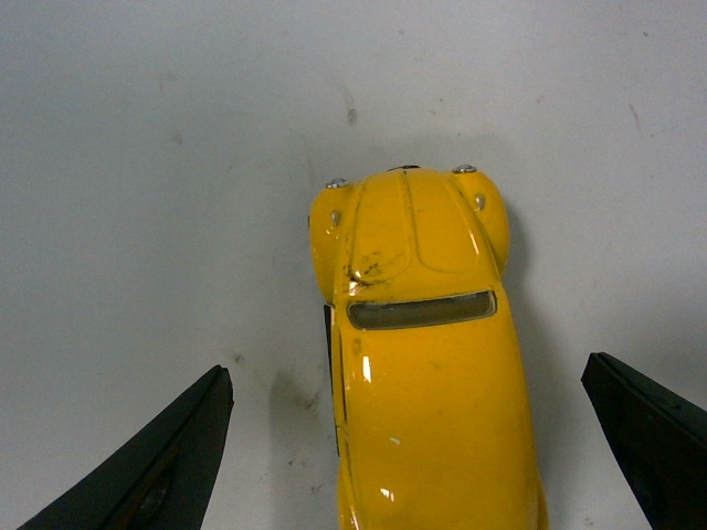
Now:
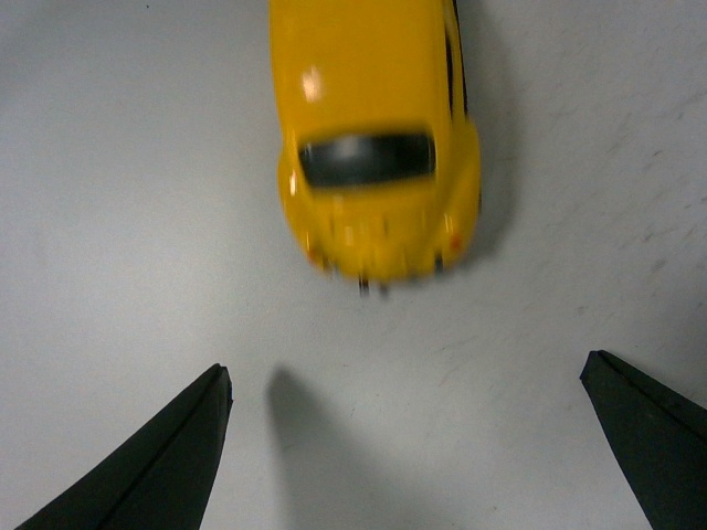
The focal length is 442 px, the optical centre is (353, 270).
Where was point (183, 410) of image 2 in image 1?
on the gripper
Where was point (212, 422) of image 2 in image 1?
on the gripper
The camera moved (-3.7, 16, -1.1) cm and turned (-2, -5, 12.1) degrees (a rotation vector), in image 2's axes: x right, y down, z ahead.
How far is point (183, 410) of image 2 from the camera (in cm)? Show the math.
Match in image 1: it moves with the camera, so can't triangulate
Depth ~ 8.1 cm
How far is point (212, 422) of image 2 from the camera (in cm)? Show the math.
Match in image 1: it moves with the camera, so can't triangulate
Depth ~ 8.9 cm
